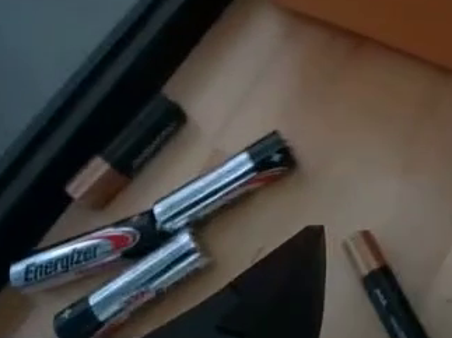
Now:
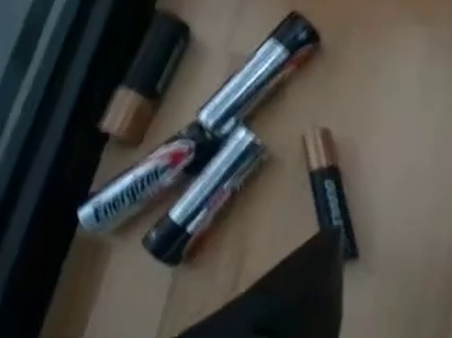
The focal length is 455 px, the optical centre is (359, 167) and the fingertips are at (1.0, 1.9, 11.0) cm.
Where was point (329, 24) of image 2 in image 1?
[312, 148]
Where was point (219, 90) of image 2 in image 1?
[179, 188]
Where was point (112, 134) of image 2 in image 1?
[75, 199]
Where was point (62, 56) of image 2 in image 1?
[62, 109]
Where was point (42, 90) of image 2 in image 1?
[33, 135]
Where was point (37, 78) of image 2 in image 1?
[34, 121]
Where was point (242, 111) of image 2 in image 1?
[197, 214]
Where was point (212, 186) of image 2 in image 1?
[140, 282]
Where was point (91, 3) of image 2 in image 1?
[102, 71]
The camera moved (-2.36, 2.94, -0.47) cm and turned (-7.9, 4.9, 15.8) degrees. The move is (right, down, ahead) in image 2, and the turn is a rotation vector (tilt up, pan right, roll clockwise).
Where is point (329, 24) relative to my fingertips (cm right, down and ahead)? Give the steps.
Match in image 1: (312, 148)
Lens distortion: small
With the camera's turn undone = (312, 148) rotated by (7.9, -4.9, -15.8) degrees = (259, 104)
Parallax in y = 104 - 24 = 80 px
Pixels from centre = 104 - 167 = -63 px
Depth = (focal length * move down - pixels from centre * move ahead) / parallax = (455 * 2.94 - (-63) * (-0.47)) / 80 = (1337.7 - 29.61) / 80 = 1308.09 / 80 = 16.4 cm
Right of the camera = (x - centre x) * depth / focal length = (329 - 359) * 16.4 / 455 = -1.1 cm
Down from the camera = (y - centre y) * depth / focal length = (24 - 167) * 16.4 / 455 = -5.2 cm
Offset = (right, down, depth) - fingertips = (-1.1, -5.2, 16.4) - (1.0, 1.9, 11.0) = (-2.1, -7.1, 5.4) cm
Is that point where the fingertips would close? no
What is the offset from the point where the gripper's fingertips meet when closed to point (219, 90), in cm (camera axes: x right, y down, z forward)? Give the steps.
Match in image 1: (179, 188)
Lens distortion: small
With the camera's turn undone = (179, 188) rotated by (7.9, -4.9, -15.8) degrees = (138, 181)
Parallax in y = 181 - 90 = 91 px
Pixels from centre = 181 - 167 = 14 px
Depth = (focal length * move down - pixels from centre * move ahead) / parallax = (455 * 2.94 - 14 * (-0.47)) / 91 = (1337.7 - (-6.58)) / 91 = 1344.28 / 91 = 14.8 cm
Right of the camera = (x - centre x) * depth / focal length = (219 - 359) * 14.8 / 455 = -4.6 cm
Down from the camera = (y - centre y) * depth / focal length = (90 - 167) * 14.8 / 455 = -2.5 cm
Offset = (right, down, depth) - fingertips = (-4.6, -2.5, 14.8) - (1.0, 1.9, 11.0) = (-5.6, -4.4, 3.8) cm
Is that point where the fingertips would close? no
